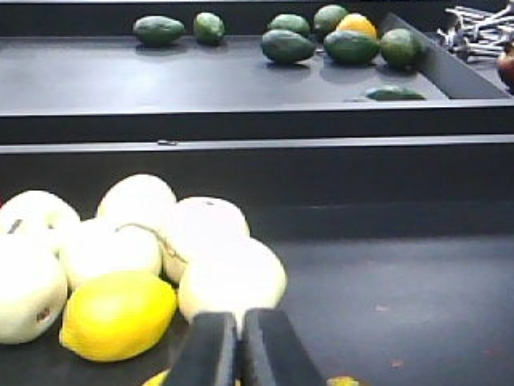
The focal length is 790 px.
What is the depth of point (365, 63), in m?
1.396
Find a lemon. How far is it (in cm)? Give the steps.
Position in the image: (117, 316)
Edges: (64, 316), (172, 316)
Span in the image = 172 - 64 = 108 px
True span ≈ 8.0 cm
Depth = focal length × true span / span in the image = 790 × 8.0 / 108 = 58.5 cm
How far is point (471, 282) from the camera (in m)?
0.704
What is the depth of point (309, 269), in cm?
72.7
